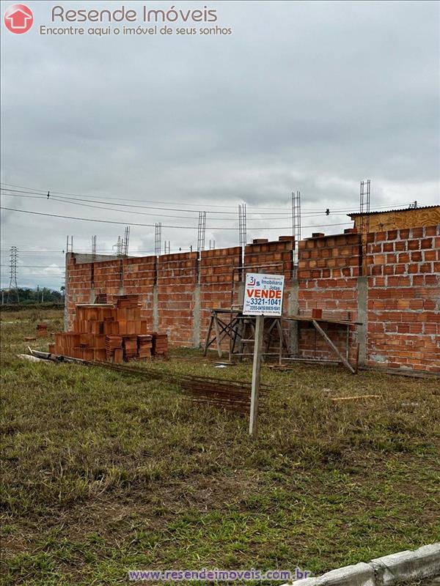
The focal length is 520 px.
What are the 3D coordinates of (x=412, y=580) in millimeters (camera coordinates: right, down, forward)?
(1173, 1754, 3158)

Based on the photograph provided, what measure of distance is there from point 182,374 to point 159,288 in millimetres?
7338

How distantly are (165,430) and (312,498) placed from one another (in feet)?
6.91

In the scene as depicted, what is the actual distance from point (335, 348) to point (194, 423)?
465 cm

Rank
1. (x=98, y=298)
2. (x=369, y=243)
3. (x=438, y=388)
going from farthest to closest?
(x=98, y=298)
(x=369, y=243)
(x=438, y=388)

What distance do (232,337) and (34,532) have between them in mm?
8828

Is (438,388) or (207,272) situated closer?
(438,388)

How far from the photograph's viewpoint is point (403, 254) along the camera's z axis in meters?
9.60

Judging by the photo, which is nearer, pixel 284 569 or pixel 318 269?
pixel 284 569

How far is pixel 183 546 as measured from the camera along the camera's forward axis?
11.7 ft

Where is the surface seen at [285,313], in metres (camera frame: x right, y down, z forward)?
(1.48, 0.47, 11.66)

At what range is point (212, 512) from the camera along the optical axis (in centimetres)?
406

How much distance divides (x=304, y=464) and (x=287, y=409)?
64.5 inches

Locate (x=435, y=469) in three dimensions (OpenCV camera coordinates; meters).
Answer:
(1.94, 1.59, 4.68)

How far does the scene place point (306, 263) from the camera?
11.2 meters

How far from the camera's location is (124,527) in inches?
155

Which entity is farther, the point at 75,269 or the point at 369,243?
the point at 75,269

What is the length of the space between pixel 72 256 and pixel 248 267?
10027 millimetres

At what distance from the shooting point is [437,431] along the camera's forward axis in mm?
5574

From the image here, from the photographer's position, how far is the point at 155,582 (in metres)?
3.22

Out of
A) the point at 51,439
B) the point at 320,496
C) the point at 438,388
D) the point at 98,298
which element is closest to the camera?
the point at 320,496

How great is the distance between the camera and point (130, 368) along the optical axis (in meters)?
9.51

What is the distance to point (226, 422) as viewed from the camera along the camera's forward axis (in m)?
6.11
